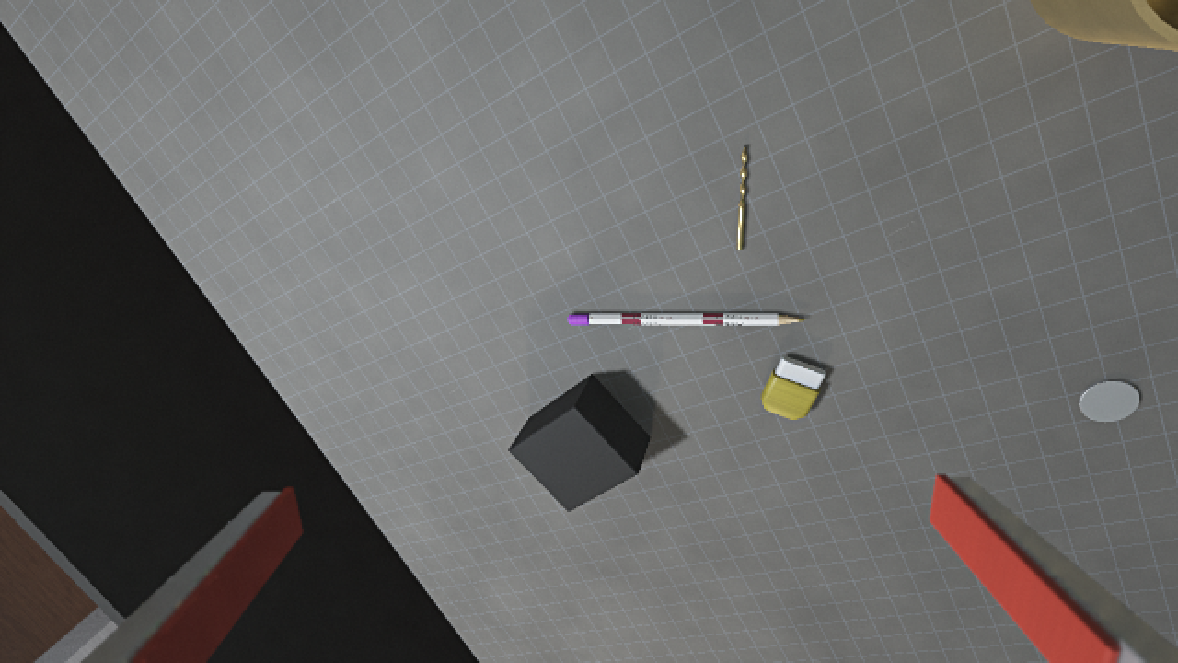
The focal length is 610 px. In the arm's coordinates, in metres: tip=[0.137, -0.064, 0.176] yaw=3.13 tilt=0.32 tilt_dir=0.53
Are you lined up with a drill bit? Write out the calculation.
Drill bit: at (742, 201)
Spot straight below the gripper: (741, 147)
Offset right in the picture: about 0.003 m
Offset up in the picture: about -0.029 m
Picture right, in the arm's axes = (cos(yaw), sin(yaw)) = (cos(3.13), sin(3.13)) = (-1.000, 0.012)
Picture up, in the arm's axes = (-sin(yaw), cos(yaw)) = (-0.012, -1.000)
Move = offset right * picture right + offset up * picture up = 0.003 * (-1.000, 0.012) + (-0.029) * (-0.012, -1.000) = (-0.003, 0.029) m
New position = tip + move = (0.137, -0.064) + (-0.003, 0.029) = (0.134, -0.035) m
Distance to move = sqrt((-0.003)^2 + 0.029^2) = 0.029 m
Lined up (within 0.02 m)? 0.029 >= 0.02, so no
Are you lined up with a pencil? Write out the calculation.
Pencil: at (683, 319)
Spot straight below the gripper: (741, 147)
Offset right in the picture: about -0.026 m
Offset up in the picture: about -0.100 m
Picture right, in the arm's axes = (cos(yaw), sin(yaw)) = (cos(3.13), sin(3.13)) = (-1.000, 0.012)
Picture up, in the arm's axes = (-sin(yaw), cos(yaw)) = (-0.012, -1.000)
Move = offset right * picture right + offset up * picture up = -0.026 * (-1.000, 0.012) + (-0.100) * (-0.012, -1.000) = (0.027, 0.100) m
New position = tip + move = (0.137, -0.064) + (0.027, 0.100) = (0.164, 0.036) m
Distance to move = sqrt(0.027^2 + 0.100^2) = 0.104 m
Lined up (within 0.02 m)? 0.104 >= 0.02, so no
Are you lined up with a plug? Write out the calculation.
Plug: at (792, 389)
Spot straight below the gripper: (741, 147)
Offset right in the picture: about 0.042 m
Offset up in the picture: about -0.139 m
Picture right, in the arm's axes = (cos(yaw), sin(yaw)) = (cos(3.13), sin(3.13)) = (-1.000, 0.012)
Picture up, in the arm's axes = (-sin(yaw), cos(yaw)) = (-0.012, -1.000)
Move = offset right * picture right + offset up * picture up = 0.042 * (-1.000, 0.012) + (-0.139) * (-0.012, -1.000) = (-0.040, 0.140) m
New position = tip + move = (0.137, -0.064) + (-0.040, 0.140) = (0.097, 0.076) m
Distance to move = sqrt((-0.040)^2 + 0.140^2) = 0.146 m
Lined up (within 0.02 m)? 0.146 >= 0.02, so no
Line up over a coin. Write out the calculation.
Coin: at (1108, 400)
Spot straight below the gripper: (741, 147)
Offset right in the picture: about 0.200 m
Offset up in the picture: about -0.127 m
Picture right, in the arm's axes = (cos(yaw), sin(yaw)) = (cos(3.13), sin(3.13)) = (-1.000, 0.012)
Picture up, in the arm's axes = (-sin(yaw), cos(yaw)) = (-0.012, -1.000)
Move = offset right * picture right + offset up * picture up = 0.200 * (-1.000, 0.012) + (-0.127) * (-0.012, -1.000) = (-0.198, 0.129) m
New position = tip + move = (0.137, -0.064) + (-0.198, 0.129) = (-0.061, 0.065) m
Distance to move = sqrt((-0.198)^2 + 0.129^2) = 0.236 m
Lined up before the move (within 0.02 m)? 0.236 >= 0.02, so no
